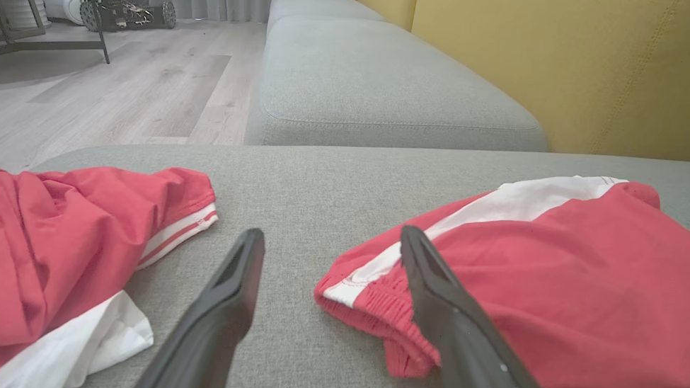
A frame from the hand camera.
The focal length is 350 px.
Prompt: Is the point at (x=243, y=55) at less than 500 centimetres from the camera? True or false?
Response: True.

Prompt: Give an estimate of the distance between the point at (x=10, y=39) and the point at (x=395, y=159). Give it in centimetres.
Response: 278.2 centimetres.

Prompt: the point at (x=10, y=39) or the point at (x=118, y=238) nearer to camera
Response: The point at (x=118, y=238).

